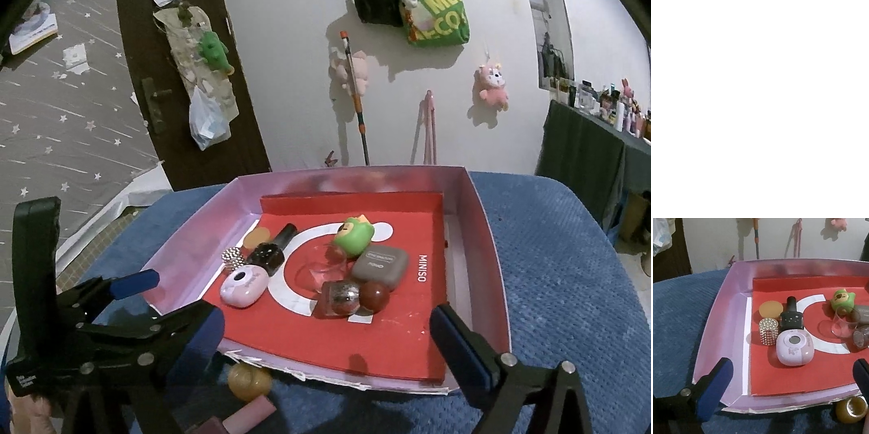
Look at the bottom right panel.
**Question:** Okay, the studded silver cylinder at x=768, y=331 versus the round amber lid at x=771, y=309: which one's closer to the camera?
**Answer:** The studded silver cylinder, by the look of it.

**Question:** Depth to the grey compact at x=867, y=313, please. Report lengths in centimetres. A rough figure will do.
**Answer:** 21 centimetres or so.

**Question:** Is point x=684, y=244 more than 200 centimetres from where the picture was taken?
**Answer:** Nope

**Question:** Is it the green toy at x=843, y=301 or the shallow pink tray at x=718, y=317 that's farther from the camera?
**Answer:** The farther one is the green toy.

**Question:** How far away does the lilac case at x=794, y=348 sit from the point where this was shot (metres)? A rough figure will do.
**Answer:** About 0.17 metres from the camera.

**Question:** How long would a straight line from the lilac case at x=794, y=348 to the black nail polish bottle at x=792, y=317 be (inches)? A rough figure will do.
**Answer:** Best guess: 2 inches.

